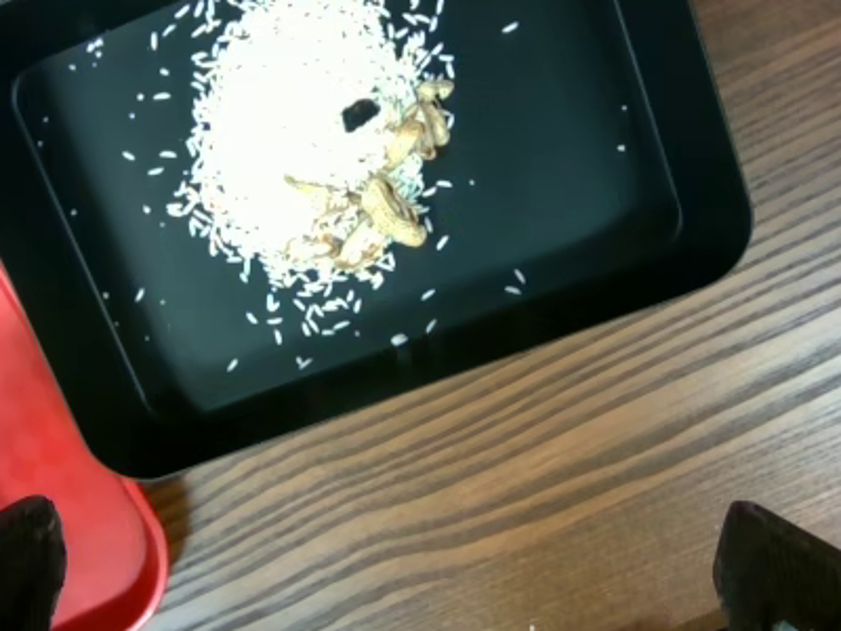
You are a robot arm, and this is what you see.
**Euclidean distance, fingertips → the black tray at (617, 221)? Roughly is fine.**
9 in from the fingertips.

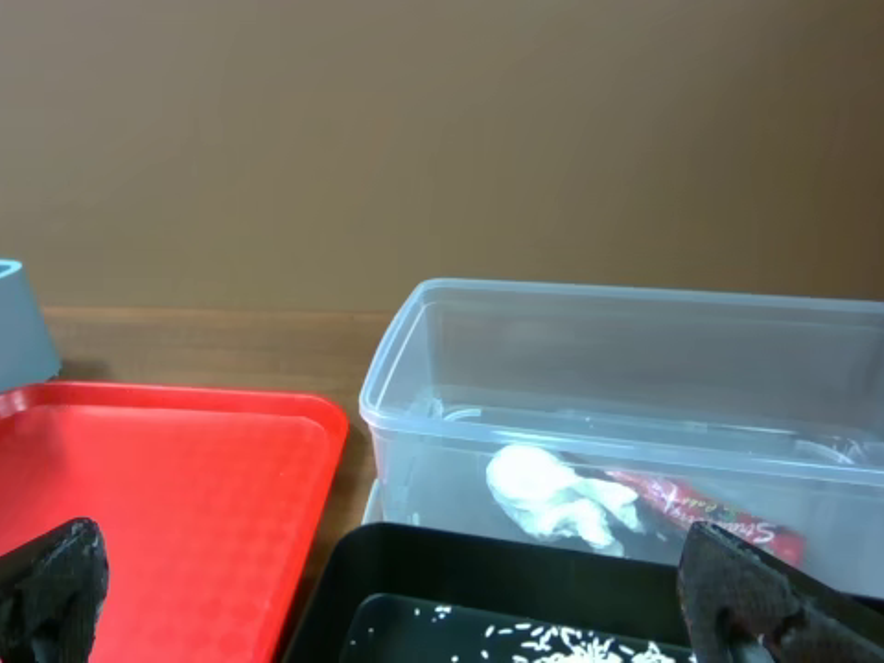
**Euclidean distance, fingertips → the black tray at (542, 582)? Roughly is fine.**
9 in from the fingertips.

